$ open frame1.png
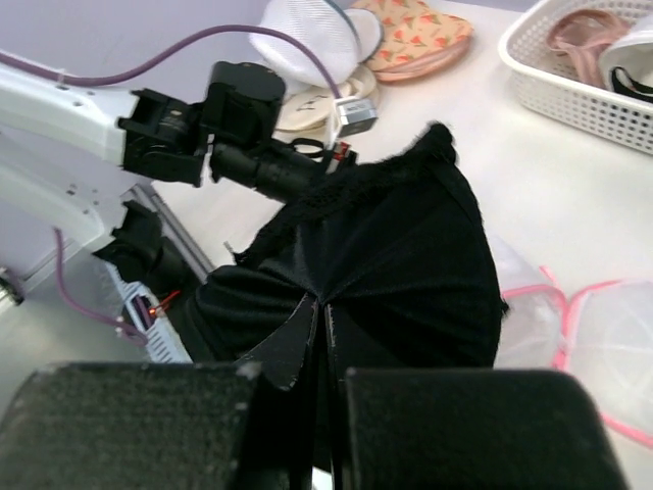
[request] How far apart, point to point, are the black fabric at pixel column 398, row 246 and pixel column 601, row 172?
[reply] 451 millimetres.
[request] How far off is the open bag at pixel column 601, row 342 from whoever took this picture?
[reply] 380 millimetres.
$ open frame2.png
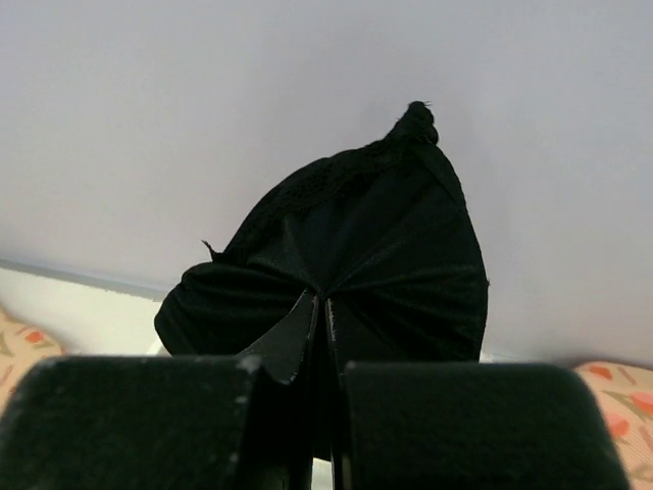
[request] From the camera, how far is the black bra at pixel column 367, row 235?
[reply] 144 millimetres.
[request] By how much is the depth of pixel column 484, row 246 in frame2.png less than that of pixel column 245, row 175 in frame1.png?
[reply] 65 millimetres.
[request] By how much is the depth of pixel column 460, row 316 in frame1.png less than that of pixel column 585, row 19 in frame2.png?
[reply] 37 millimetres.
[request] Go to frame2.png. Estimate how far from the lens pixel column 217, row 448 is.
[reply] 29 millimetres.
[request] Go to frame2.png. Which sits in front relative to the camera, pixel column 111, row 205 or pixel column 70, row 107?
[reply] Pixel column 70, row 107.
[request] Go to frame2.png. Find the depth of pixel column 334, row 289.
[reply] 132 millimetres.
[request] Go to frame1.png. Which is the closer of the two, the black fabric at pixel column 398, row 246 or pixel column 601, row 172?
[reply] The black fabric at pixel column 398, row 246.
